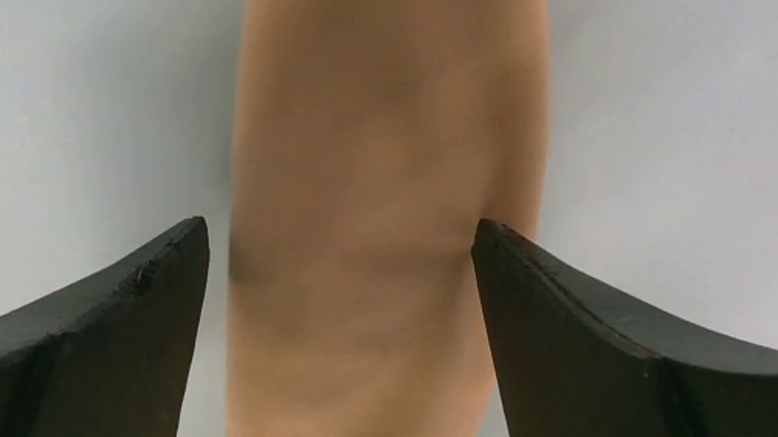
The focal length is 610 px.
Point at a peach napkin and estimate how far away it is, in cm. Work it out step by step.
Pixel: (385, 254)
Endpoints: (235, 130), (543, 179)
Span in the image = √((543 − 235)² + (179 − 130)²) = 312 px
True span ≈ 7.8 cm
Depth = focal length × true span / span in the image = 610 × 7.8 / 312 = 15.2 cm
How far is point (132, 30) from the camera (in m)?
0.149
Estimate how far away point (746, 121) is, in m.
0.184
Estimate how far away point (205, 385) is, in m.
0.181
